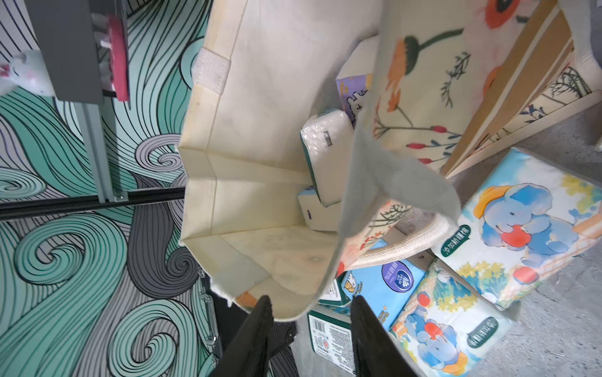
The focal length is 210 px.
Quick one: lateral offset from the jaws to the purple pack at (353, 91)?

right 4.7 centimetres

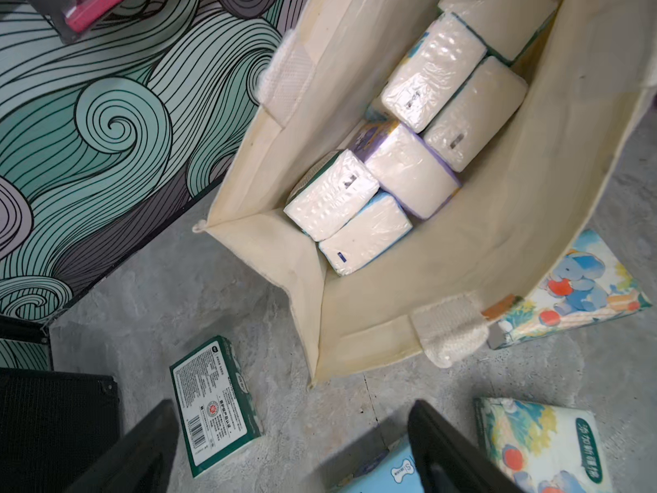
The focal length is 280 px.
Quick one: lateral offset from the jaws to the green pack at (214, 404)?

left 10.3 centimetres

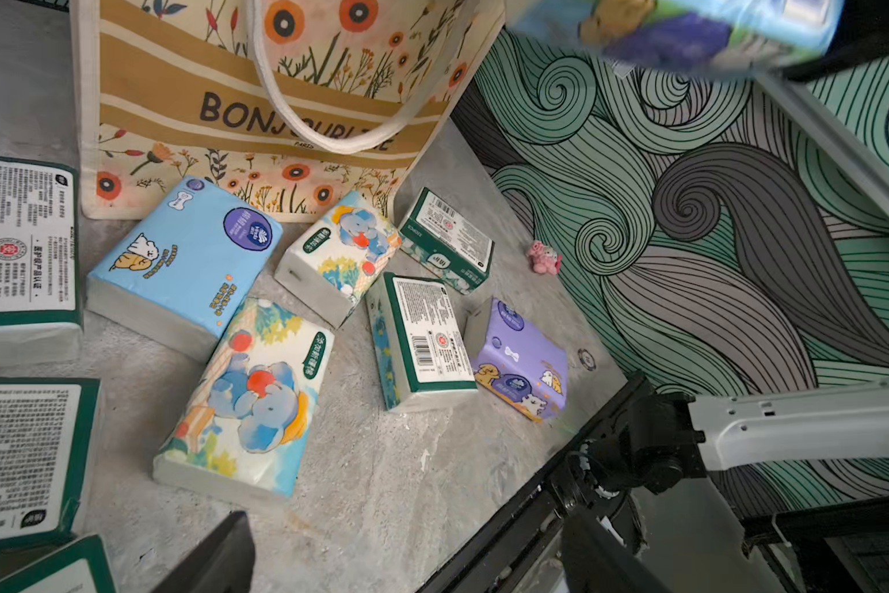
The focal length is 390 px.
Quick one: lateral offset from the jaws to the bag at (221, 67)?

left 14.5 centimetres

